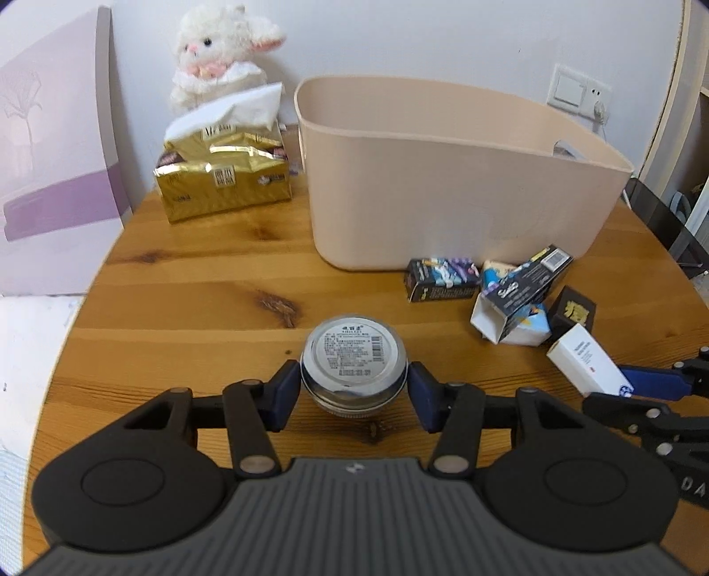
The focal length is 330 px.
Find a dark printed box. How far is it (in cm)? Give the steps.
Location: (443, 279)
Edge pixels: (404, 281), (481, 277)
Size in the image = √((481 − 404)² + (281 − 277)²) = 77 px
Actual size ≈ 5.8 cm
Depth = focal length × actual size ÷ size in the image = 330 × 5.8 ÷ 77 = 24.9 cm
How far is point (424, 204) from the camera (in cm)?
20.4
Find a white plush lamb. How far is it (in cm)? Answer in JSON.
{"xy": [222, 58], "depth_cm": 32.2}
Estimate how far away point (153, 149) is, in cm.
49.0
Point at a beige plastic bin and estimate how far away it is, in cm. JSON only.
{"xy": [443, 177], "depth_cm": 18.8}
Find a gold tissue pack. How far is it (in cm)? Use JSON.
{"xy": [222, 177], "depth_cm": 28.6}
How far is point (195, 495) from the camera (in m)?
0.047
